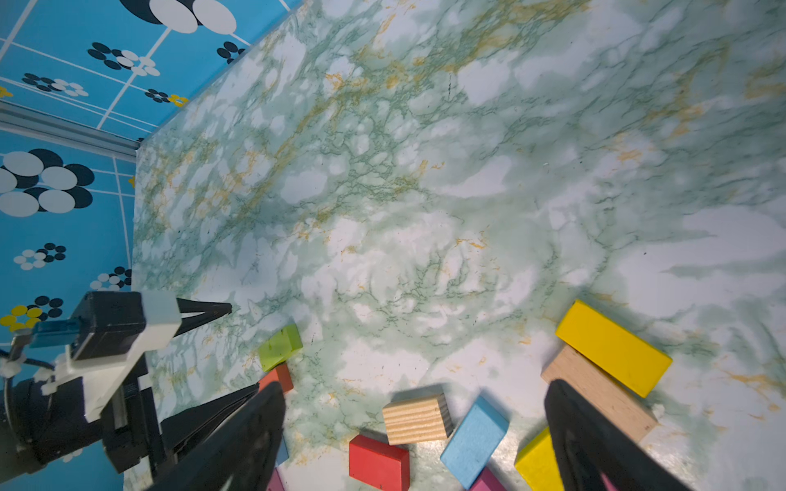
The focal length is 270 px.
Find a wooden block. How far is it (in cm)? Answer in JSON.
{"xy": [612, 346], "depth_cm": 17.4}
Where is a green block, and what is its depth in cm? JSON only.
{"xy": [276, 350], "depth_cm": 31.2}
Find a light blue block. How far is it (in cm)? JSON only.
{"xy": [479, 435], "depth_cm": 20.6}
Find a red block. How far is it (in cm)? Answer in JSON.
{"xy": [378, 461], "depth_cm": 24.1}
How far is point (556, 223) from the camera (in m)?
0.21
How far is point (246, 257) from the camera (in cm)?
37.7
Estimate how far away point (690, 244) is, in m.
0.17
